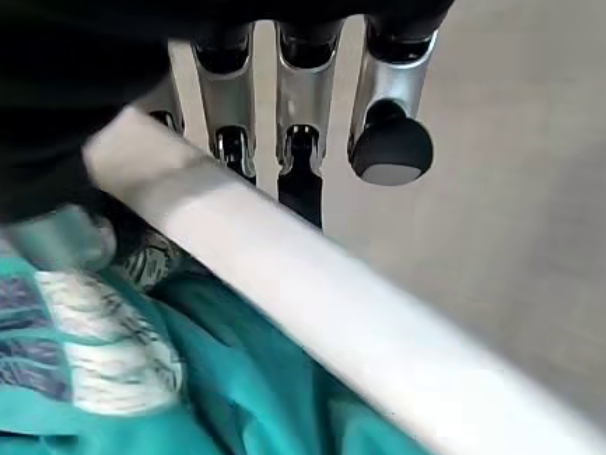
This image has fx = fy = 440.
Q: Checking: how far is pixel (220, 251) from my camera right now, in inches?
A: 4.0in.
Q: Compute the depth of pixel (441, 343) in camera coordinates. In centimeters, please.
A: 9.3cm.
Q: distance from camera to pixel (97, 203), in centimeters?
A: 9.0cm.
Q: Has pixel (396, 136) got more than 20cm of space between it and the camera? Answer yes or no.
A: No.
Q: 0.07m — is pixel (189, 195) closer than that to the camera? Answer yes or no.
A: No.
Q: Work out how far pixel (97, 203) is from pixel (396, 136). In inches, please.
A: 2.9in.
